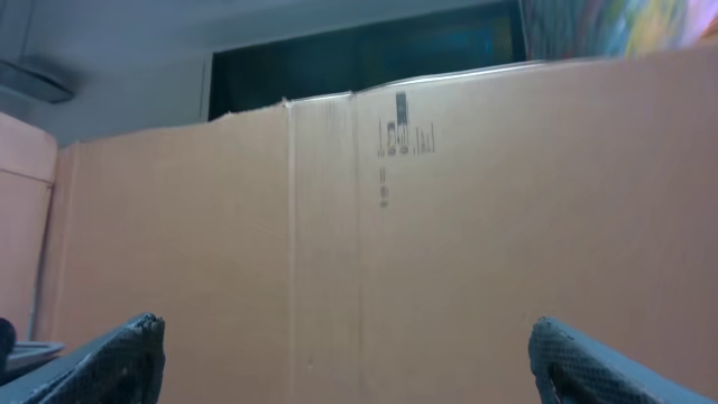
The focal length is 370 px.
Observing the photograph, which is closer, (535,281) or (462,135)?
(535,281)

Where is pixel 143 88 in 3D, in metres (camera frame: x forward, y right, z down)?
(2.777, -1.635, -0.863)

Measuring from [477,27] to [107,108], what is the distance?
2.796 m

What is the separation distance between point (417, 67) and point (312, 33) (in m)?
0.777

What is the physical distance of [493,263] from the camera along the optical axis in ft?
2.030

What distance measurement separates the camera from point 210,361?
734 millimetres

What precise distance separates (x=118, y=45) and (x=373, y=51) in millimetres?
1885

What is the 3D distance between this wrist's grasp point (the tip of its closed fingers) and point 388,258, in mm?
580

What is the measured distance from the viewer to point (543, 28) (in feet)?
5.944

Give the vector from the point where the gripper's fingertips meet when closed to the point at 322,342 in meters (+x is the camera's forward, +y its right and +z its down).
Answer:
(0.581, -0.061, 0.230)

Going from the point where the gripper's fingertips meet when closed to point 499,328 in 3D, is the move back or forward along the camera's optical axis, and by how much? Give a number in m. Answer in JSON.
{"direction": "forward", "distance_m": 0.505}

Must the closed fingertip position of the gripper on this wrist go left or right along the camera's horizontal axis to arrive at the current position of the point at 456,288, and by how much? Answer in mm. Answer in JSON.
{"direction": "right", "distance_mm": 174}

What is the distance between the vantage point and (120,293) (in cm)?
82.7

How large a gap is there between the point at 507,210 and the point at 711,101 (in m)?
0.353

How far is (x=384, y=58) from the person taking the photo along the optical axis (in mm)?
2269

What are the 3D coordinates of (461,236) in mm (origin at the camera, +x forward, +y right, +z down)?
(639, 186, 63)

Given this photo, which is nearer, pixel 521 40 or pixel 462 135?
pixel 462 135

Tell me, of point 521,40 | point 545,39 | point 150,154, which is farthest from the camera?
point 521,40

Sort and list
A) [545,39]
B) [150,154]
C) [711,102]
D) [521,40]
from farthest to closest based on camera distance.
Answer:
[521,40], [545,39], [150,154], [711,102]

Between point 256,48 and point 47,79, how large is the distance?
5.688ft

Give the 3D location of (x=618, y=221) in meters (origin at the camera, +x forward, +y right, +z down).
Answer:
(0.579, 0.423, 0.034)

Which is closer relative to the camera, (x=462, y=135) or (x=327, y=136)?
(x=462, y=135)

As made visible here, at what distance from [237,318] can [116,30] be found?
2.722 meters

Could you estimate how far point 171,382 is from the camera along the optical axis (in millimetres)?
752

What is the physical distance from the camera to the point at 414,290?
0.646 meters

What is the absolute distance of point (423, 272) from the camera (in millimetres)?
646

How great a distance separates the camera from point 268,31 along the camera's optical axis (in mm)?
2444
